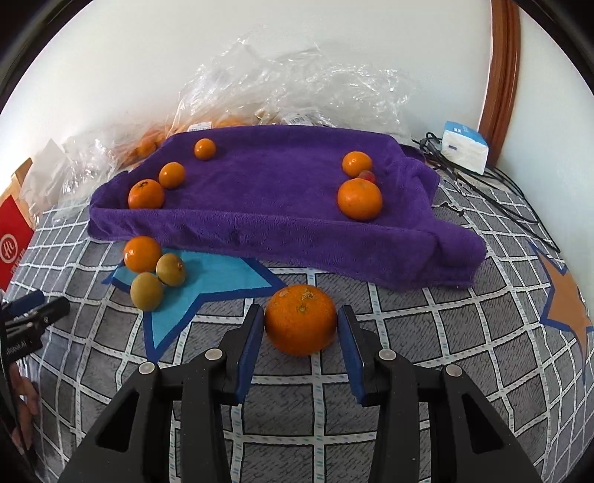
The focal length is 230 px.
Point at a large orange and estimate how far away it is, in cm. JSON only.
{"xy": [300, 317], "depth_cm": 10.5}
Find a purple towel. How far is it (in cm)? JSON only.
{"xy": [264, 198], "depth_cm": 21.8}
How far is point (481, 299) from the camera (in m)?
0.14
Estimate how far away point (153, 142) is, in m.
0.34
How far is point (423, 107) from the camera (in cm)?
37.3
